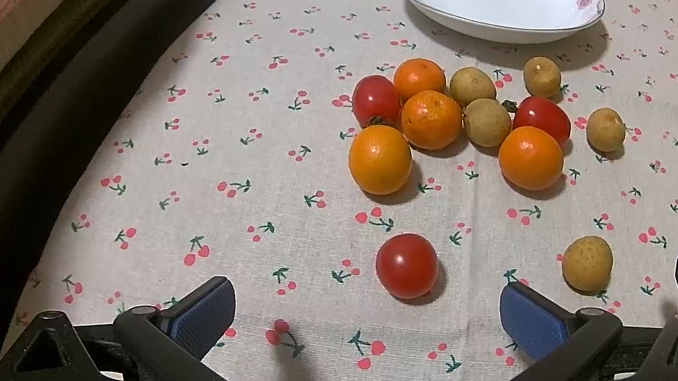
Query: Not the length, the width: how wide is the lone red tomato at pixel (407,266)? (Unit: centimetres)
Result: 2.7 centimetres
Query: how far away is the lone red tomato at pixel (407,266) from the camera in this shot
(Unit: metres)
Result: 0.177 metres
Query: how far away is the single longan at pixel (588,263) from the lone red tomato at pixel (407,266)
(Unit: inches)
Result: 3.3 inches
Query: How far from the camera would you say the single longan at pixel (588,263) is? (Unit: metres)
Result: 0.178 metres
